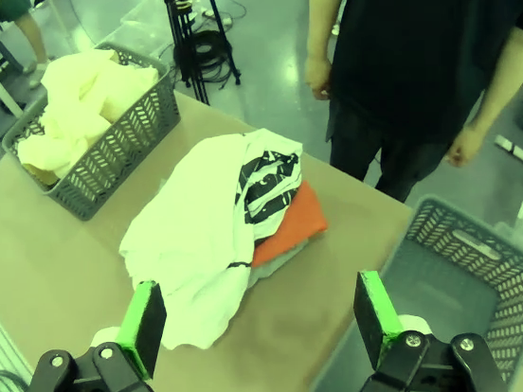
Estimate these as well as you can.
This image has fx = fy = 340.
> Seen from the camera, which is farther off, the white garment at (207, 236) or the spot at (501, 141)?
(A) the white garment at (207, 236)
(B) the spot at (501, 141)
B
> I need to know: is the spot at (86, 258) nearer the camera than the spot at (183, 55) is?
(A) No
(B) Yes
B
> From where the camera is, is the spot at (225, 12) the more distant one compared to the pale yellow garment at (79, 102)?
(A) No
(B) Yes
B
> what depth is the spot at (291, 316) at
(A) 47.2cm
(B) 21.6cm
A
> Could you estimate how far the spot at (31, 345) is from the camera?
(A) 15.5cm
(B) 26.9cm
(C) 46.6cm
C
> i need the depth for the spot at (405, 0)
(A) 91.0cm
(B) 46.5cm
B
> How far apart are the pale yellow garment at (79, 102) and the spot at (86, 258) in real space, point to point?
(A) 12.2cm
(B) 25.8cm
B
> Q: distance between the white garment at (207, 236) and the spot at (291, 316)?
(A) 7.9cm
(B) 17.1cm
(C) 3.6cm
B
